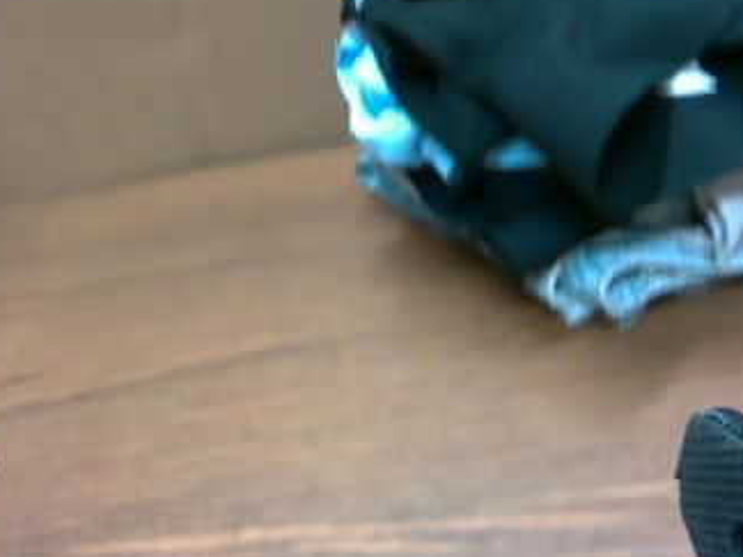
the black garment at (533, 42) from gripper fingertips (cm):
26.1
